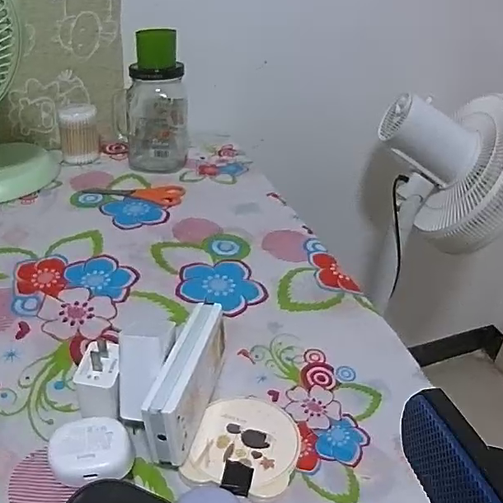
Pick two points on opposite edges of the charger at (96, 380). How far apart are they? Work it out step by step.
Real size ~ 4.9 cm
Edge pixels: (96, 416), (97, 340)
Size in pixels = sqrt((97 - 96)**2 + (416 - 340)**2) = 76 px
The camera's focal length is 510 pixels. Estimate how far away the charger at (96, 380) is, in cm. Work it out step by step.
Depth = focal length * real size / size in pixels = 510 * 4.9 / 76 = 32.9 cm
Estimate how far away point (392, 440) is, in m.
0.305
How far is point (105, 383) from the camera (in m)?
0.301
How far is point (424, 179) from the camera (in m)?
0.768
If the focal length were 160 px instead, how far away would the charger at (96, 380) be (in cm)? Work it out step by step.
Depth = focal length * real size / size in pixels = 160 * 4.9 / 76 = 10.3 cm
